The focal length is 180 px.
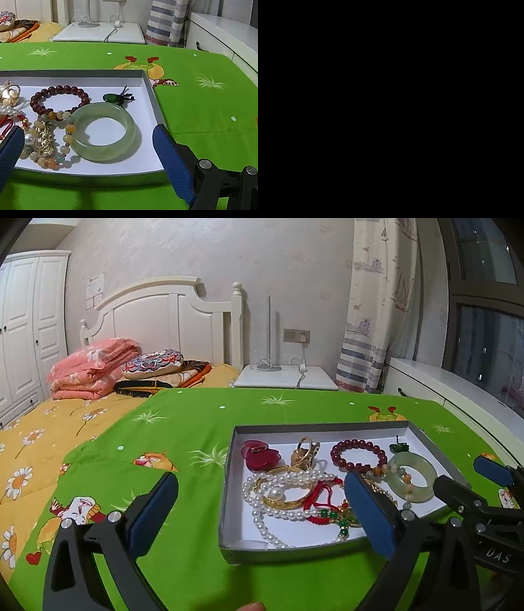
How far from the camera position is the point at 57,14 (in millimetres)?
1153

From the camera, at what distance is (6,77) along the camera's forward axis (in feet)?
0.82

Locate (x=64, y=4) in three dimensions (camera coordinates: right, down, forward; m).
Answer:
(-0.448, -0.732, 1.098)

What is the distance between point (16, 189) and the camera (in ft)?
0.45

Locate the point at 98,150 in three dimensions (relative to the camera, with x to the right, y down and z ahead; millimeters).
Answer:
(-28, 45, 171)

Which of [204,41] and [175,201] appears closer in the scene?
[175,201]

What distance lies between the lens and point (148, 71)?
0.34m

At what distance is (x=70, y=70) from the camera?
26.2cm

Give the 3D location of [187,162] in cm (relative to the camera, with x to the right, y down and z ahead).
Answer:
(3.0, 2.9, 8.4)

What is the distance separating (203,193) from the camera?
0.07 m

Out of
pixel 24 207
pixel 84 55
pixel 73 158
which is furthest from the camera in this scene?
pixel 84 55

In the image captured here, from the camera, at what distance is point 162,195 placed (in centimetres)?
15.9

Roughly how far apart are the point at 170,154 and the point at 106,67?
10.83 inches

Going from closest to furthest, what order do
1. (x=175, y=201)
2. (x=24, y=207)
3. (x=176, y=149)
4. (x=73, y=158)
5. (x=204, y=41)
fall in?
(x=176, y=149)
(x=24, y=207)
(x=175, y=201)
(x=73, y=158)
(x=204, y=41)

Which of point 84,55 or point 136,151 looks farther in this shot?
point 84,55

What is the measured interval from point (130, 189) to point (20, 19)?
1506 millimetres

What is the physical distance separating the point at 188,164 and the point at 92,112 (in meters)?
0.16

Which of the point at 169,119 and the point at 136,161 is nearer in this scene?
the point at 136,161

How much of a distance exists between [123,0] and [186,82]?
109.5 cm

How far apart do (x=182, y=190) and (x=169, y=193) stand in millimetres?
94

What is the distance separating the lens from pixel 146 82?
264mm

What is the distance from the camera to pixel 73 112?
218 millimetres

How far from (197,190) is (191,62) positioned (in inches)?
14.47
